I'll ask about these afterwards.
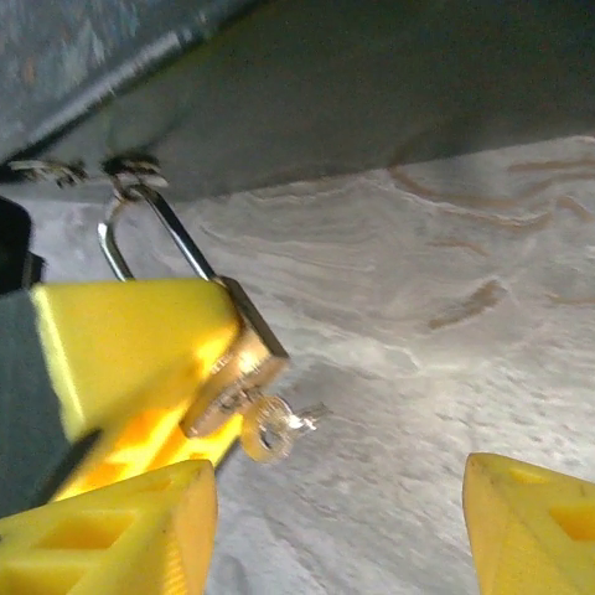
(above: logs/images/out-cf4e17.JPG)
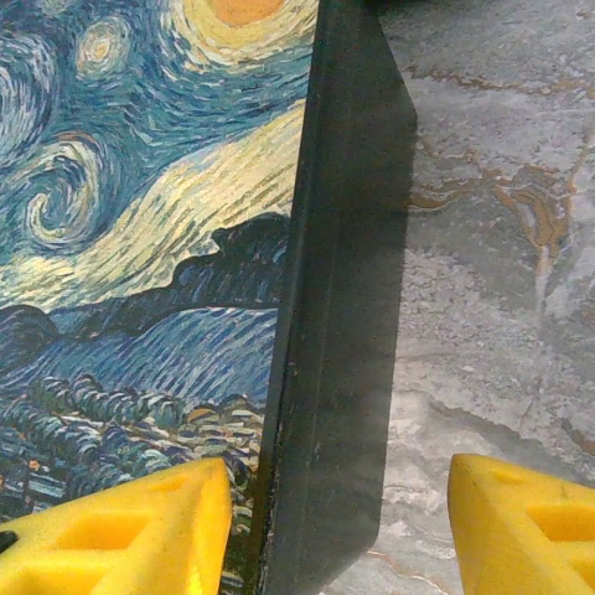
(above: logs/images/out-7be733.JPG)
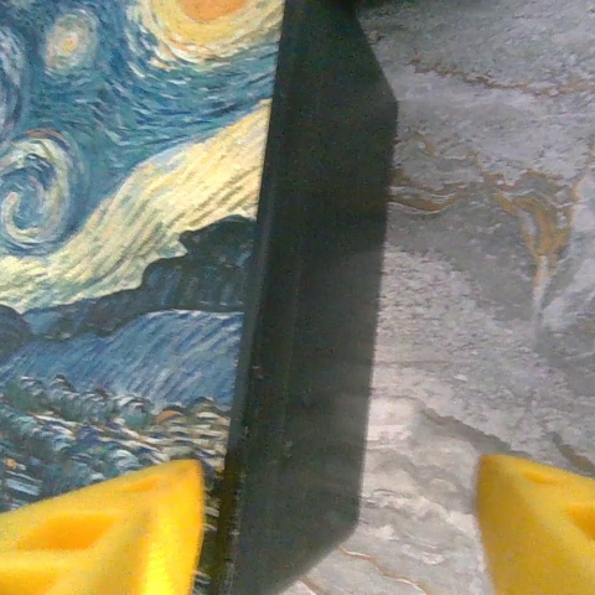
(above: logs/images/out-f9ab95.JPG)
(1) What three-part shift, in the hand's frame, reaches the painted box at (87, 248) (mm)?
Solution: left by 61 mm, up by 33 mm and forward by 41 mm
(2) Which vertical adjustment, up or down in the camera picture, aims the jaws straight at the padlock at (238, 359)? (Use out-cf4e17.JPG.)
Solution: up
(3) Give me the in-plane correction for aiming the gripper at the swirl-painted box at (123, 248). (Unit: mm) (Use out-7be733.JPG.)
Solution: left by 52 mm and up by 33 mm
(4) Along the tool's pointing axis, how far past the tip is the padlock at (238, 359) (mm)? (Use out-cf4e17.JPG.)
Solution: 21 mm
